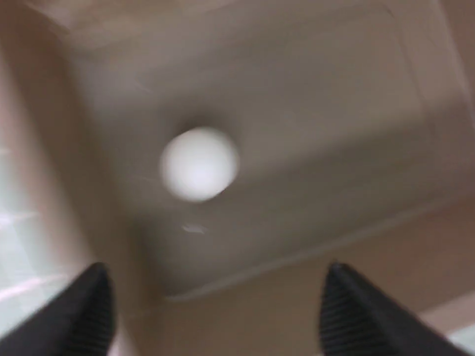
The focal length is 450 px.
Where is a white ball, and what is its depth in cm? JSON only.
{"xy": [199, 157], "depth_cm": 25.7}
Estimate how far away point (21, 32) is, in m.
0.20
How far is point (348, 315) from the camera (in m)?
0.10
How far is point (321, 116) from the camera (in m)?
0.29
